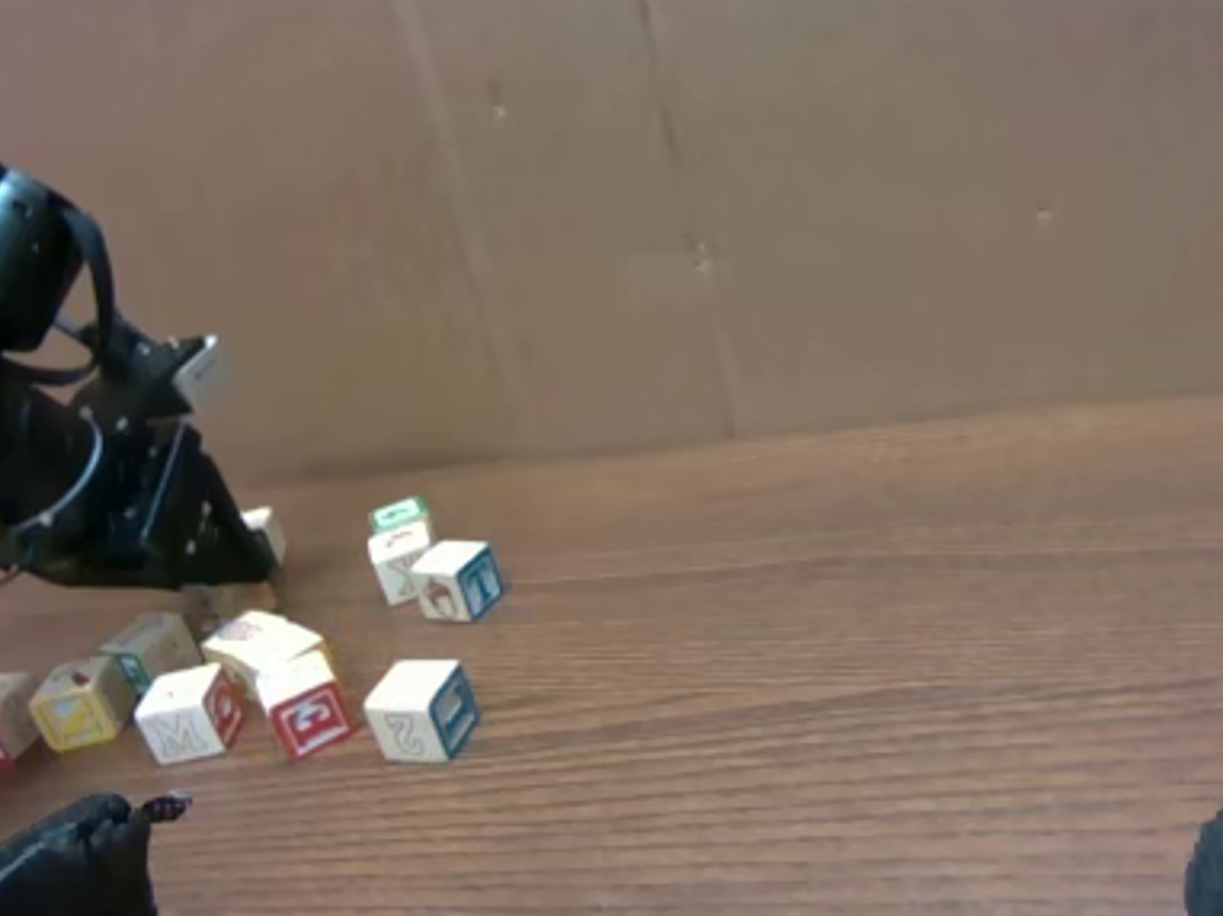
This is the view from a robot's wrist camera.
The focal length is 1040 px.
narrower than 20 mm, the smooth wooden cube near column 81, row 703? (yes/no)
No.
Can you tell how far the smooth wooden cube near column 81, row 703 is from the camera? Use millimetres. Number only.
478
